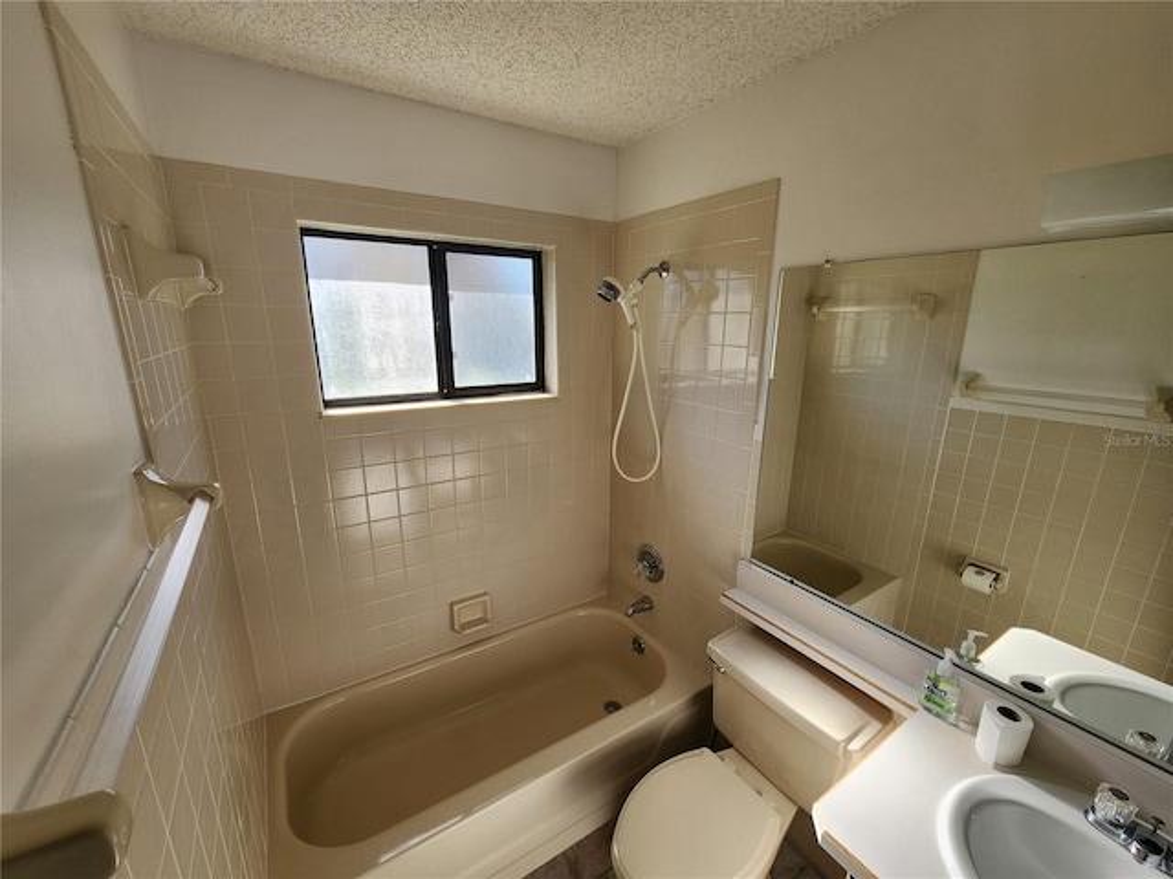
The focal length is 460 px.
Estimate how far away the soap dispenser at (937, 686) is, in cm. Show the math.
Edges: (947, 649), (939, 719)
Real span: about 16.9 cm
Span in the image = sqrt((947 - 939)^2 + (719 - 649)^2) = 70 px
Depth = focal length * real span / span in the image = 460 * 16.9 / 70 = 111.1 cm
